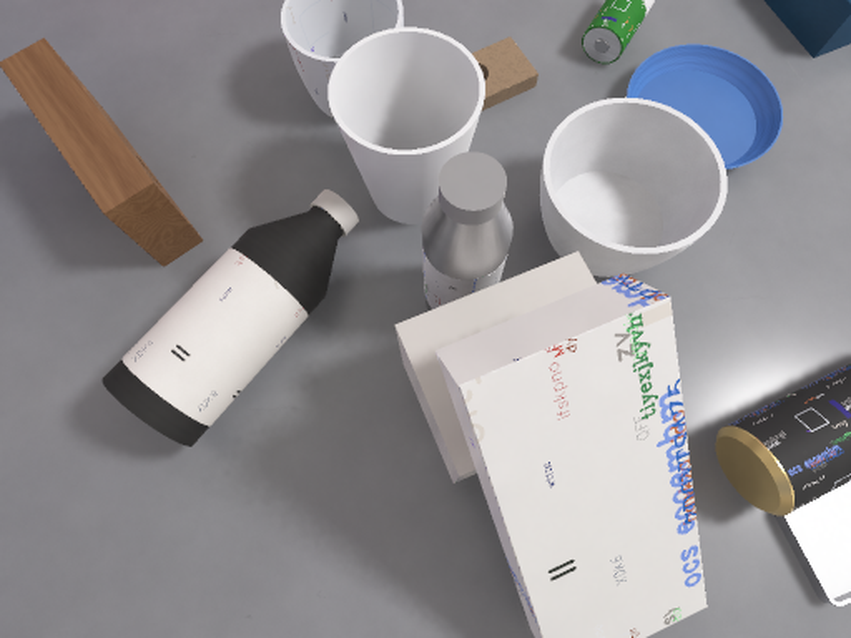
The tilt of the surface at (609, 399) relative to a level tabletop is 43°.
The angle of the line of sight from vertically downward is 19°.
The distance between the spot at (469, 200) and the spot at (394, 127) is 170 millimetres.
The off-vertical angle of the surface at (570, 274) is 90°.
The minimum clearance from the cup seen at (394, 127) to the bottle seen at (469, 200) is 24 millimetres.
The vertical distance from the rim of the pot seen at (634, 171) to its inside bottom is 58 millimetres.
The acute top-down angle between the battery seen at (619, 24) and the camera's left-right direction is 59°.
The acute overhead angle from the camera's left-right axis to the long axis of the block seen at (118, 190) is 51°.
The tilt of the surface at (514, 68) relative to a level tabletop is 0°.
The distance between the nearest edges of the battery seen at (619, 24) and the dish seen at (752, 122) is 16 millimetres.
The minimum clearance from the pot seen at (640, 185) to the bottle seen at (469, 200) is 38 millimetres.
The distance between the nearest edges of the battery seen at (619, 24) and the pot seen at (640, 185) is 88 millimetres.
